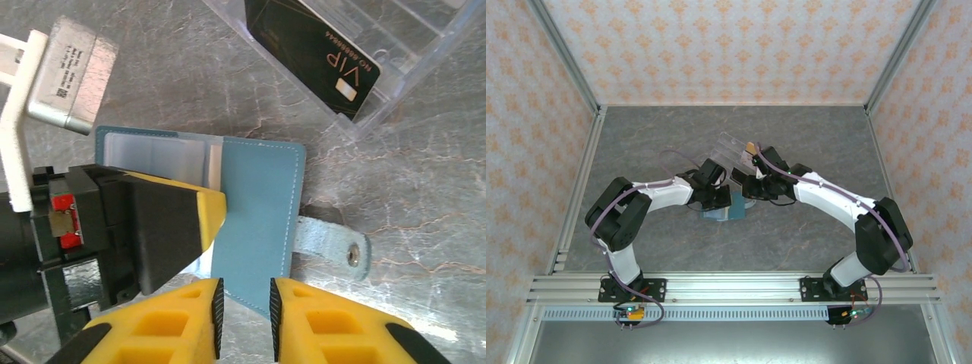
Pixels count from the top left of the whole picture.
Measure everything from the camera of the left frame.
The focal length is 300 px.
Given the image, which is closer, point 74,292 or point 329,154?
point 74,292

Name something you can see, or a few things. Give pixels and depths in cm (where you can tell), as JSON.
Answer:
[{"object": "black VIP card", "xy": [312, 53], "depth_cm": 14.2}, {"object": "snap strap", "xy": [335, 246], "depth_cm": 16.4}, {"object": "teal panel", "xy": [255, 220], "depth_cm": 18.3}, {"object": "clear acrylic tiered stand", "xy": [395, 46]}]

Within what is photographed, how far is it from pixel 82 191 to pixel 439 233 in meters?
0.17

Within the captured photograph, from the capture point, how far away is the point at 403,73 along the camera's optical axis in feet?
0.50

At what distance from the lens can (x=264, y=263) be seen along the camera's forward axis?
0.18m

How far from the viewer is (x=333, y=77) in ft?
0.46

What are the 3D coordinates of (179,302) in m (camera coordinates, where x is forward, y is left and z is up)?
(0.073, 0.016, -0.030)

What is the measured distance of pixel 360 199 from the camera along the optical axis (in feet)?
0.55

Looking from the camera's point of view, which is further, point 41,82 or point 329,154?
point 329,154

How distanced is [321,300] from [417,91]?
128 millimetres

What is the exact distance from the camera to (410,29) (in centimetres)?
14.9

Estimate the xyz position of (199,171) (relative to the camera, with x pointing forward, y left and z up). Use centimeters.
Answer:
(19.7, 3.0, 0.6)

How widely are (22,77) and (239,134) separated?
0.12 meters

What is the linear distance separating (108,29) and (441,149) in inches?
10.00

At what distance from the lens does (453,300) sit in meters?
0.15

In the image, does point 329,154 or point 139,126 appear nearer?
point 329,154

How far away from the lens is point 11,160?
116mm

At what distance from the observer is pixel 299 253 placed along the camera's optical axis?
0.19m
